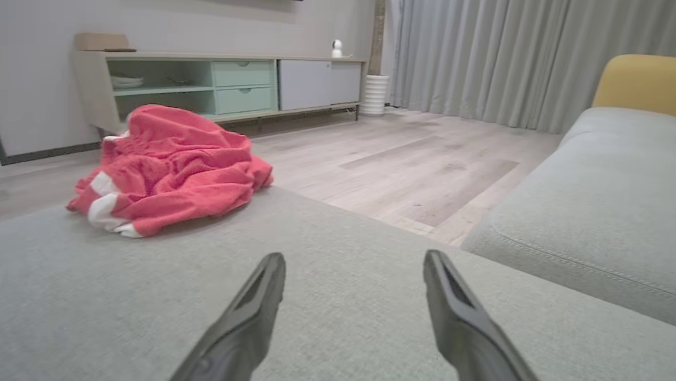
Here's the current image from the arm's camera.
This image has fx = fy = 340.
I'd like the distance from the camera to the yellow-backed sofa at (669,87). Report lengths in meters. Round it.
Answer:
2.0 m
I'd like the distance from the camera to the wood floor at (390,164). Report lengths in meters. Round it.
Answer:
2.0 m
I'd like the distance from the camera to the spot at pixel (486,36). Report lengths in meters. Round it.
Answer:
3.4 m
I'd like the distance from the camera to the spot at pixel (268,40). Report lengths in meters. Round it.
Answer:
2.7 m
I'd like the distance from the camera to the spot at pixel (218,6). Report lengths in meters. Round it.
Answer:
2.3 m
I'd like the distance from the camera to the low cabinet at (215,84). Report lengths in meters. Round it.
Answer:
2.1 m
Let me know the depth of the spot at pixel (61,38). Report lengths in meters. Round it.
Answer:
1.8 m
